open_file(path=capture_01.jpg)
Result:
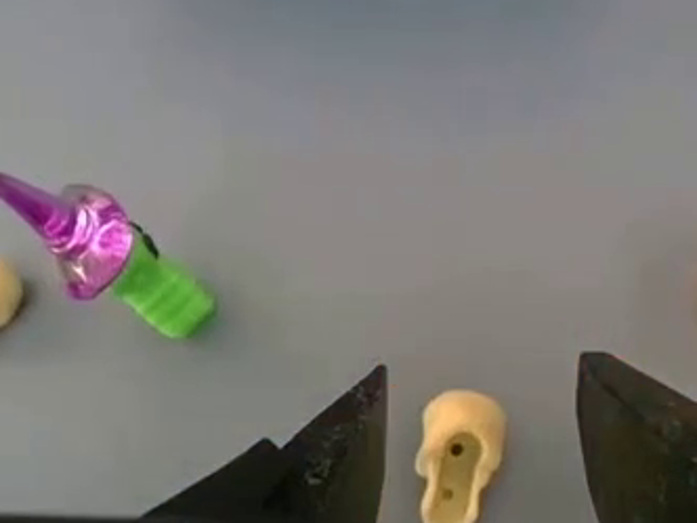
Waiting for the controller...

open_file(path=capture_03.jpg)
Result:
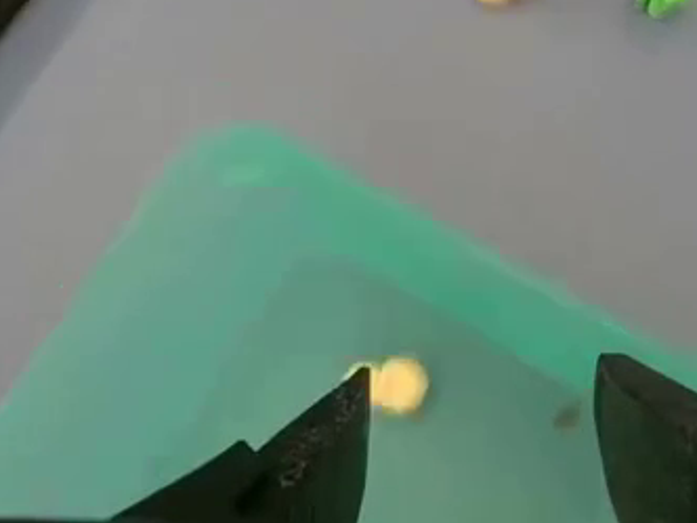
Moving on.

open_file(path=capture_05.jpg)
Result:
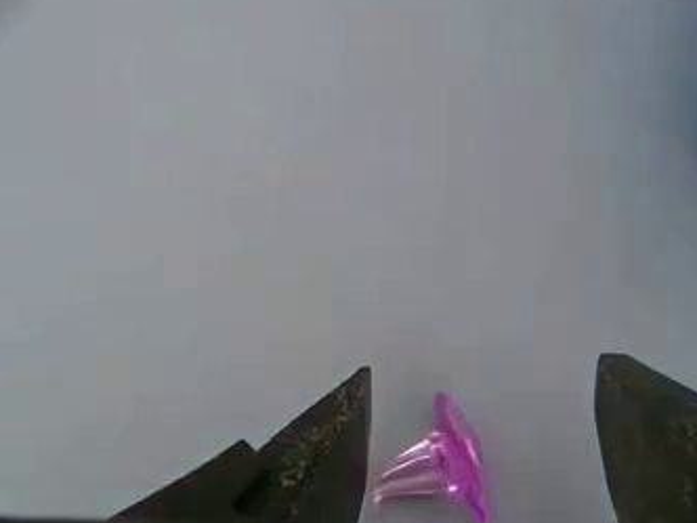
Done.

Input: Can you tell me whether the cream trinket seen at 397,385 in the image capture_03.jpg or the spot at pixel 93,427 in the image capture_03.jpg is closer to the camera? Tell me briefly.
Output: Going with the cream trinket seen at 397,385 in the image capture_03.jpg.
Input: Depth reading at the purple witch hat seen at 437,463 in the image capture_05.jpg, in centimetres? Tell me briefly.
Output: 12.1 cm, roughly.
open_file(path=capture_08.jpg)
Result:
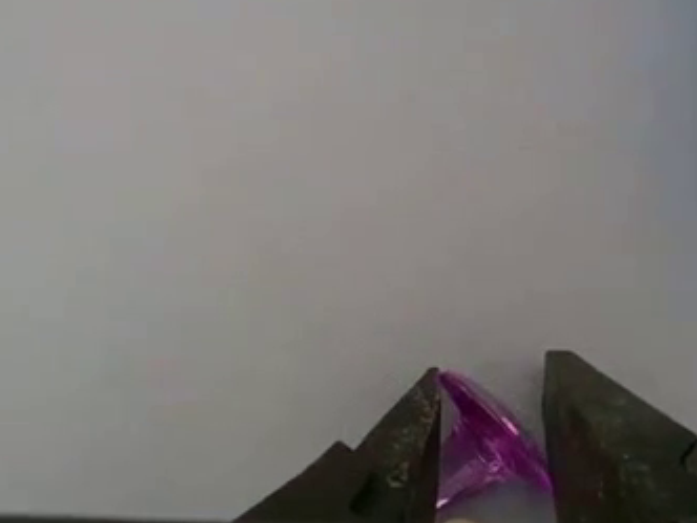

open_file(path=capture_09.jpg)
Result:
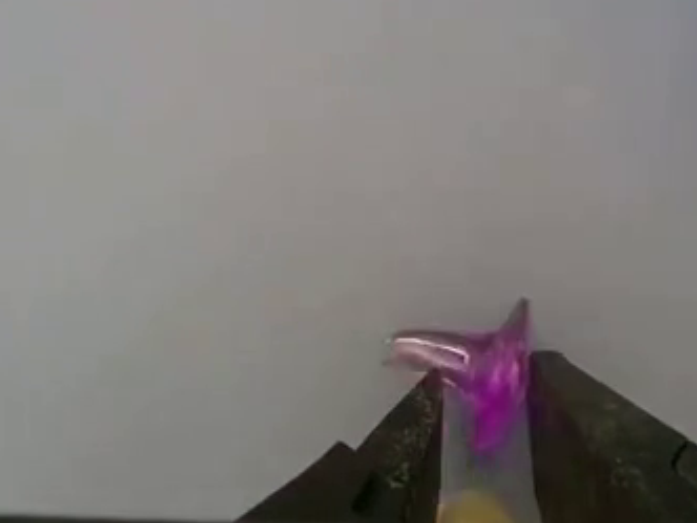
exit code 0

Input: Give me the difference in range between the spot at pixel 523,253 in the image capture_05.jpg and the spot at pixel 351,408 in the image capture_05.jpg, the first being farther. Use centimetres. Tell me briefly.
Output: Just about 5.0 cm.
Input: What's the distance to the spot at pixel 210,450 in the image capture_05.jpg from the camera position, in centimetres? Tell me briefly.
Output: Its depth is about 12.7 cm.
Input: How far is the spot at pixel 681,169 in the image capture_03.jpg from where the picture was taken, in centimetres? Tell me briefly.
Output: That's 19.8 cm.
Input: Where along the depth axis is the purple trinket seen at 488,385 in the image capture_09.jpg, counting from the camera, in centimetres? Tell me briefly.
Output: Somewhere near 10.6 cm.
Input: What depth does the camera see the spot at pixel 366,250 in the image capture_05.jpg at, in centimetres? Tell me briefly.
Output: 13.9 cm, roughly.
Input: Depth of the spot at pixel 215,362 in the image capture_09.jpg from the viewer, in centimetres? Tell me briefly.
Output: About 11.5 cm.
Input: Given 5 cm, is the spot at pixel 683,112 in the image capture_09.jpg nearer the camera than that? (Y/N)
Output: N
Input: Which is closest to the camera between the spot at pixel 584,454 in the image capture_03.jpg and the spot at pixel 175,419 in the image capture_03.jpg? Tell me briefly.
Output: Pretty sure it's the spot at pixel 584,454 in the image capture_03.jpg.
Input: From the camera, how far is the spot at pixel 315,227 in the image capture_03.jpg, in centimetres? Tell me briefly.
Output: I'd say 22.3 cm.
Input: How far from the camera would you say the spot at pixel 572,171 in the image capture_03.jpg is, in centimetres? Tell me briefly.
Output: It's about 20.6 cm away.
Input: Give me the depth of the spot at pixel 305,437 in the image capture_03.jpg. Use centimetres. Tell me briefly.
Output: Estimated at 7.5 cm.
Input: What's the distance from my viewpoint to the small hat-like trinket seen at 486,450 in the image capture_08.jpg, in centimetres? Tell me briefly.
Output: 9.8 cm, roughly.
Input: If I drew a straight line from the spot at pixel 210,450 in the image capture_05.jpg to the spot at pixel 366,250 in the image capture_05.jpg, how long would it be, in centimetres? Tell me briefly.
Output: Straight line: 4.8 cm.
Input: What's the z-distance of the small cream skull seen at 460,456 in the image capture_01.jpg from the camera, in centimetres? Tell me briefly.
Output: About 12.2 cm.
